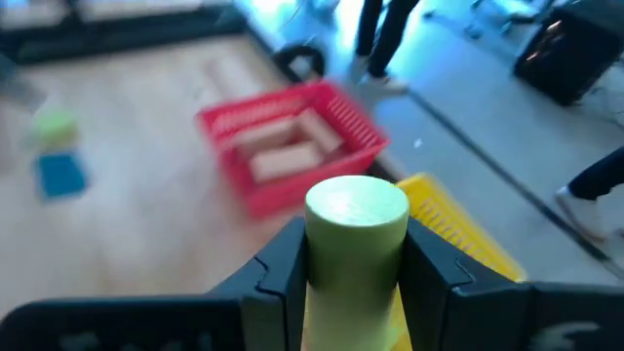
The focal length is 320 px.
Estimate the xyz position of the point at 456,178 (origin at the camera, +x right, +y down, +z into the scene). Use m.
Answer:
(0.676, 0.009, 1.522)

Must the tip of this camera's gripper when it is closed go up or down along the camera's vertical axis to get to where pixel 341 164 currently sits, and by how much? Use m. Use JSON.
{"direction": "up", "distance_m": 0.030}

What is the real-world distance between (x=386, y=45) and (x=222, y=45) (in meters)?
1.496

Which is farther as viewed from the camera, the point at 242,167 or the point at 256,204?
the point at 242,167

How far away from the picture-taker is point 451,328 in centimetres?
6.3

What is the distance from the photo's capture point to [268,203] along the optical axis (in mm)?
275

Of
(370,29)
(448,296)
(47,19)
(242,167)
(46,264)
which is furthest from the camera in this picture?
(370,29)

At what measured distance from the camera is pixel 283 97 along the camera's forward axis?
0.334m

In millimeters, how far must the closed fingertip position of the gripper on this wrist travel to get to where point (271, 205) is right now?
180

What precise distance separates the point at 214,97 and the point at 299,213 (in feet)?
0.647

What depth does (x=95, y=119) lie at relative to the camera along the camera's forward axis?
1.125ft

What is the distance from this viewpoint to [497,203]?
1460mm

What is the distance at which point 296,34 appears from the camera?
217.1 centimetres

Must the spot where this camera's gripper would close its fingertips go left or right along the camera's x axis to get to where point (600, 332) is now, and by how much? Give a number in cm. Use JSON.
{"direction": "right", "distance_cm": 2.2}

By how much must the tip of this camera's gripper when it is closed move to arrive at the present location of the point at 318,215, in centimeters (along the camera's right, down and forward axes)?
(-1.0, -0.8, -2.7)

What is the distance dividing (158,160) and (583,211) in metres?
1.852

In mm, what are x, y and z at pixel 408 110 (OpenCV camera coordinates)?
(522, -380, 1807)

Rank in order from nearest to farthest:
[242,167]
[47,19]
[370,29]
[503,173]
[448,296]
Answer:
[448,296], [242,167], [47,19], [503,173], [370,29]

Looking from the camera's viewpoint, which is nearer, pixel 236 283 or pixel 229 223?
pixel 236 283

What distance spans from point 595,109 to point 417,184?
102.48 inches

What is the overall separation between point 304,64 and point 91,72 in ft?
0.896

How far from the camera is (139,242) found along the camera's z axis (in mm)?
264

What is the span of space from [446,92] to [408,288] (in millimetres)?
2131

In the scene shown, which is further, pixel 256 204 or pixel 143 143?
pixel 143 143

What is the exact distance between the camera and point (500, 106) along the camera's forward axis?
6.479ft

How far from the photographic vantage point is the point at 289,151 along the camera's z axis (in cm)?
30.6

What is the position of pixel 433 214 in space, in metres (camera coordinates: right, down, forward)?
(0.102, 0.033, 0.276)
